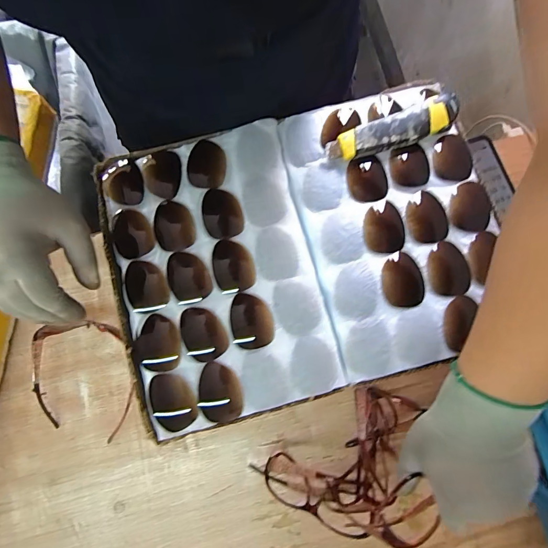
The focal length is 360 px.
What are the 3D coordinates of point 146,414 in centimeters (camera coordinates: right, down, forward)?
(-13.4, 14.7, 37.6)

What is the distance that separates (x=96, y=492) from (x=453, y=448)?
17.39 inches

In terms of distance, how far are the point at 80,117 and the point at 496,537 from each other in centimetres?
87.6

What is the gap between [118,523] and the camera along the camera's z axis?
1.505 ft

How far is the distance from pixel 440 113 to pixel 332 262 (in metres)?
0.21

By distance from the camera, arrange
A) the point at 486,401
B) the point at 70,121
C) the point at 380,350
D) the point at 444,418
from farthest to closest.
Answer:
the point at 70,121
the point at 380,350
the point at 444,418
the point at 486,401

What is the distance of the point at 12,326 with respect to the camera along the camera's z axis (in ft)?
1.65

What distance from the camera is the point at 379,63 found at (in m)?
1.34

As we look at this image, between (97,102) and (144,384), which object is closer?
(144,384)

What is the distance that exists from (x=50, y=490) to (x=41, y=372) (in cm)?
15.2

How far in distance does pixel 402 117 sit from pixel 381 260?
165 millimetres

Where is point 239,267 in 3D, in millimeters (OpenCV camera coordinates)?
(-42, -8, 432)

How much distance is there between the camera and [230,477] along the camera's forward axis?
467mm

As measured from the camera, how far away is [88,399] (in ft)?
1.62

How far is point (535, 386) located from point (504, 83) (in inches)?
32.49

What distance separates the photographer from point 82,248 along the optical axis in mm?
322

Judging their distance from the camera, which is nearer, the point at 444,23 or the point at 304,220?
the point at 304,220

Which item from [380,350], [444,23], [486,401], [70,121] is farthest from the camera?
[444,23]

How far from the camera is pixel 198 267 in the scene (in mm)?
431

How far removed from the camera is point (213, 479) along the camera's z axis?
46.7 centimetres

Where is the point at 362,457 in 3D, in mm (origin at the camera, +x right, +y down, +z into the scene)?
(107, 222, 434)

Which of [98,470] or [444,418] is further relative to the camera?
[98,470]

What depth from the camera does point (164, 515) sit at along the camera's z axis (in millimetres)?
462
